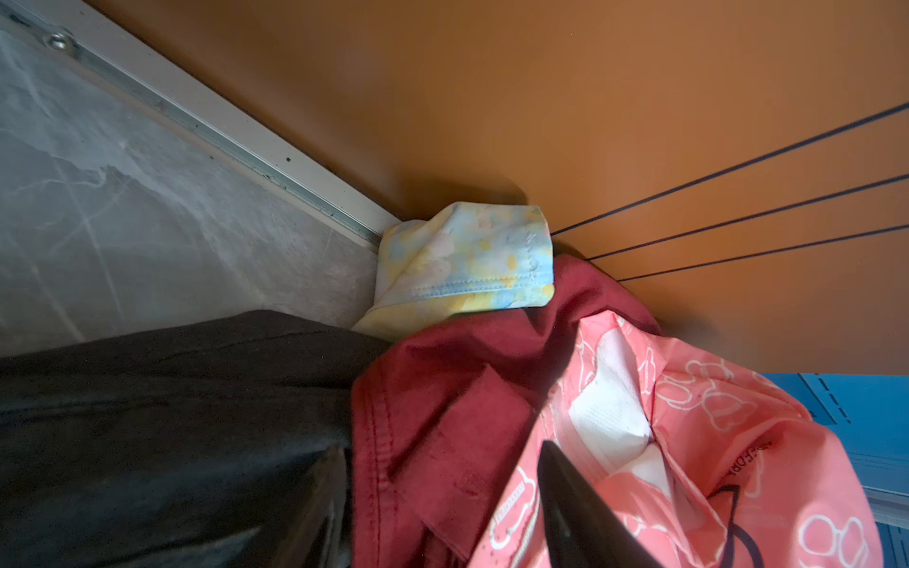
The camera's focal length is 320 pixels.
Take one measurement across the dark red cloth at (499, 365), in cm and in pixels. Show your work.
True span ≈ 19.0 cm
Endpoints: (354, 541), (585, 262)
Span in the image = √((585 − 354)² + (541 − 262)²) = 362 px
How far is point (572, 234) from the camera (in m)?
0.22
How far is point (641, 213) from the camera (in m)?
0.19
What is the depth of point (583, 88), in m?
0.14
